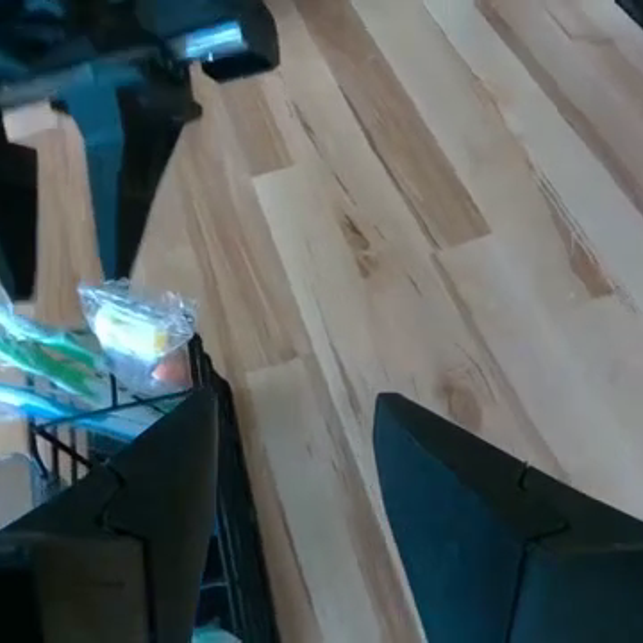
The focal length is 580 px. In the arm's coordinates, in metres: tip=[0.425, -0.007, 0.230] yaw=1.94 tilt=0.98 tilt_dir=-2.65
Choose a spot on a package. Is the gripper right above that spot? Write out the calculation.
Package: at (141, 322)
Where the gripper would land: (345, 613)
Error right in the picture ≈ -0.040 m
Error up in the picture ≈ 0.038 m
Picture right, in the arm's axes = (cos(yaw), sin(yaw)) = (cos(1.94), sin(1.94)) = (-0.361, 0.933)
Picture up, in the arm's axes = (-sin(yaw), cos(yaw)) = (-0.933, -0.361)
Move = error right × picture right + error up × picture up = -0.040 × (-0.361, 0.933) + 0.038 × (-0.933, -0.361) = (-0.021, -0.051) m
Target = tip + move = (0.425, -0.007) + (-0.021, -0.051) = (0.404, -0.058) m
Distance to move = √((-0.021)² + (-0.051)²) = 0.055 m
Lined up (within 0.02 m)? 0.055 ≥ 0.02, so no
